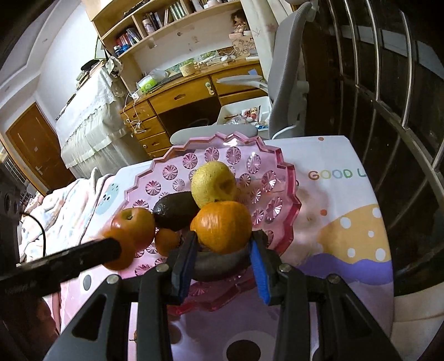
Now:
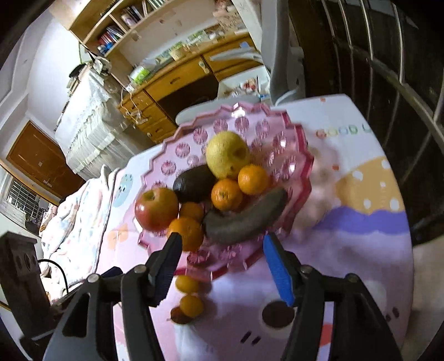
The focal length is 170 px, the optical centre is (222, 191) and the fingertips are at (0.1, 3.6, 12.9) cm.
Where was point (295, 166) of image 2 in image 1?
[280, 209]
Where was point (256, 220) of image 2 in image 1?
[231, 260]
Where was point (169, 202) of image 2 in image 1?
[146, 224]
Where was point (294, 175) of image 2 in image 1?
[278, 218]
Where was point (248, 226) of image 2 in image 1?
[222, 265]
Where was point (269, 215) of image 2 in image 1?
[246, 257]
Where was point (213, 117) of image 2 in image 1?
[206, 143]
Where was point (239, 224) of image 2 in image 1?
[212, 263]
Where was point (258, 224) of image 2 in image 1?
[232, 264]
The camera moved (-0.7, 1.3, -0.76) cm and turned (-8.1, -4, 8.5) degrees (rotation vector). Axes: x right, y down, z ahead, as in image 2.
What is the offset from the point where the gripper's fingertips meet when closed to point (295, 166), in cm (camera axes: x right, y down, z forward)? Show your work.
Match in image 1: (280, 209)
Lens distortion: small
With the camera's turn undone = (280, 209) rotated by (8.1, 4, -8.5) degrees = (294, 175)
Parallax in y = 175 − 166 = 9 px, too small to triangulate
Depth ≈ 18.1 cm
Right of the camera ≈ 8.3 cm
Down from the camera ≈ -2.9 cm
Offset = (right, down, depth) − fingertips = (8.3, -2.9, 18.1) − (0.1, 3.6, 12.9) = (8.2, -6.5, 5.2) cm
Would closing now pinch that exact spot? no
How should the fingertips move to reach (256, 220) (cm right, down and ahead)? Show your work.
Match in image 1: (231, 260)
Lens distortion: too large to triangulate
Depth ≈ 16.1 cm
Right of the camera = (x − centre x) × depth / focal length = (256 − 222) × 16.1 / 170 = 3.2 cm
Down from the camera = (y − centre y) × depth / focal length = (220 − 191) × 16.1 / 170 = 2.7 cm
Offset = (right, down, depth) − fingertips = (3.2, 2.7, 16.1) − (0.1, 3.6, 12.9) = (3.1, -0.9, 3.2) cm
Would closing now pinch that exact spot? no
